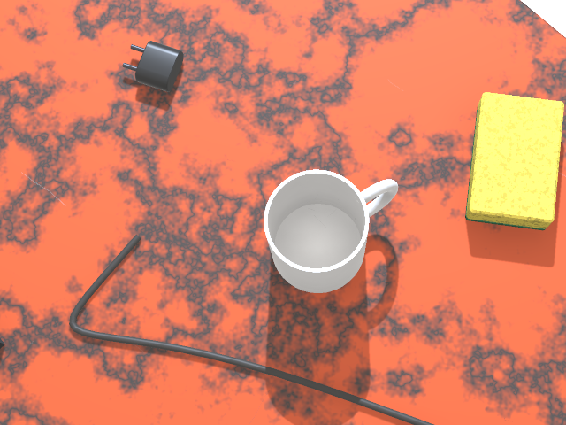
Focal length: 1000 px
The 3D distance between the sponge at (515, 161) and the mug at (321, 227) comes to 17.6 cm.
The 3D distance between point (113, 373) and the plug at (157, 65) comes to 27.5 cm.
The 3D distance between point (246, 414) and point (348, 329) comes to 11.3 cm.
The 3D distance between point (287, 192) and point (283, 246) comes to 7.7 cm.
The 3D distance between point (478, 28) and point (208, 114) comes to 26.1 cm.
